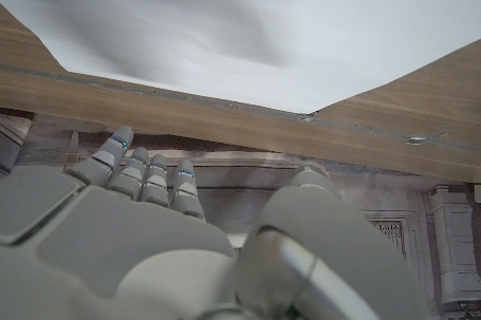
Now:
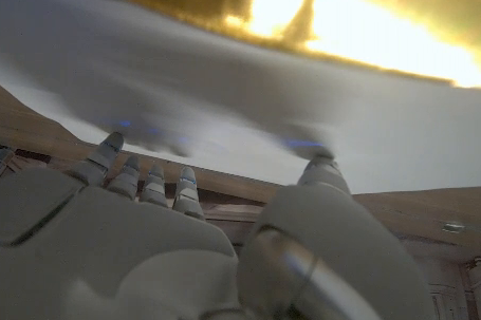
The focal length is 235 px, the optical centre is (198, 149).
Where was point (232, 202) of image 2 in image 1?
[220, 149]
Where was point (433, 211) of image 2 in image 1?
[399, 121]
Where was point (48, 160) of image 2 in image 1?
[32, 116]
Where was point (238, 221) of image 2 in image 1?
[226, 166]
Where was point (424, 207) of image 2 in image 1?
[390, 115]
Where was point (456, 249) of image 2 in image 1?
[421, 180]
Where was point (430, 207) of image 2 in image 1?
[395, 113]
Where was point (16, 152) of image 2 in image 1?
out of view
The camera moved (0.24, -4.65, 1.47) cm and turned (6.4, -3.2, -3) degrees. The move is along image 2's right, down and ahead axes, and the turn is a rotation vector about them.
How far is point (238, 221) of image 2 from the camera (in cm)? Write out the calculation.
Match in image 1: (226, 166)
Lens distortion: small, but non-square pixels can throw off triangulation
Estimated depth ~ 54.4 cm
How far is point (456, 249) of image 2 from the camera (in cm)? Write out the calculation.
Match in image 1: (421, 180)
Lens distortion: small, but non-square pixels can throw off triangulation
Estimated depth ~ 55.5 cm
